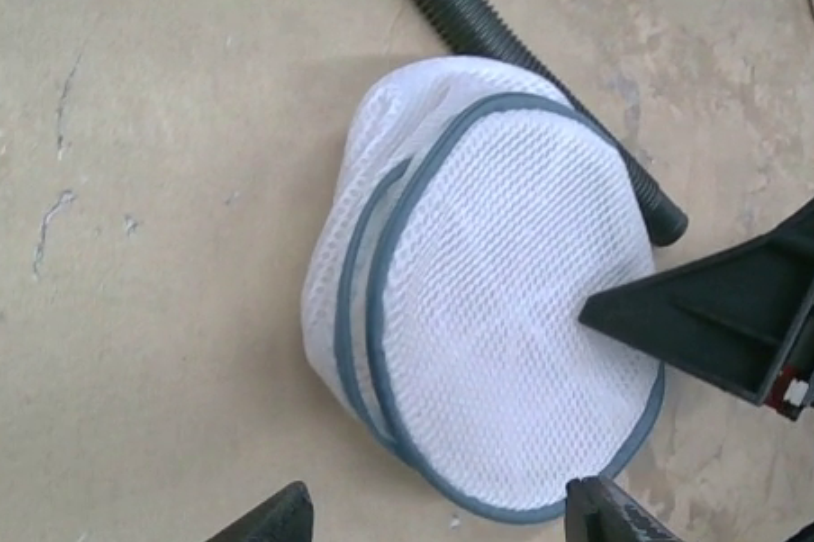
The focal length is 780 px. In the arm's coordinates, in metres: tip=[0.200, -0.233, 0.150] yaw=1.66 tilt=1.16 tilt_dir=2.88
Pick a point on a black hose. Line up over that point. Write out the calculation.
Black hose: at (461, 17)
Spot straight below the gripper: (196, 503)
Offset right in the picture ≈ 0.086 m
Offset up in the picture ≈ 0.206 m
Picture right, in the arm's axes = (cos(yaw), sin(yaw)) = (cos(1.66), sin(1.66)) = (-0.089, 0.996)
Picture up, in the arm's axes = (-sin(yaw), cos(yaw)) = (-0.996, -0.089)
Move = offset right · picture right + offset up · picture up = 0.086 · (-0.089, 0.996) + 0.206 · (-0.996, -0.089) = (-0.213, 0.067) m
Target = tip + move = (0.200, -0.233) + (-0.213, 0.067) = (-0.013, -0.166) m
Distance to move = √((-0.213)² + 0.067²) = 0.223 m
Lined up to begin with (within 0.02 m)? 0.223 ≥ 0.02, so no
